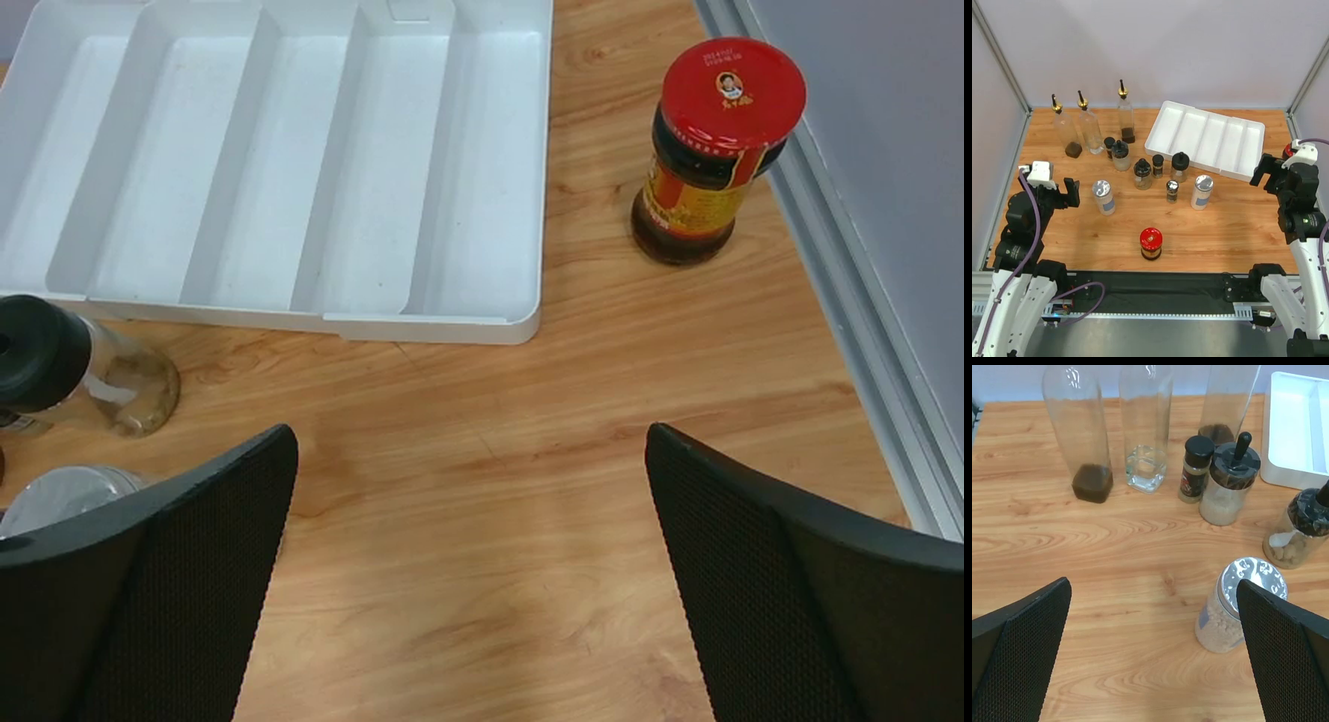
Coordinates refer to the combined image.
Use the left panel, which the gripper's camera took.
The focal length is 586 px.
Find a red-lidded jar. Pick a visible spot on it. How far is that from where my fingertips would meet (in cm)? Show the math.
Where the fingertips would meet: pixel (470, 438), depth ~ 14.9 cm
Red-lidded jar: pixel (708, 152), depth ~ 27.8 cm
Forward = object depth - fingertip depth = 27.8 - 14.9 = 12.9 cm
Right of the fingertips ~ 11.3 cm
Down from the fingertips ~ -12.0 cm
Total distance = sqrt(forward**2 + right**2 + down**2) = sqrt(12.9**2 + 11.3**2 + (-12.0)**2) = 20.9 cm
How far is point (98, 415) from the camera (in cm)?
35.3
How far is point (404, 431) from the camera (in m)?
0.383
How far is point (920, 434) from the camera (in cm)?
36.7
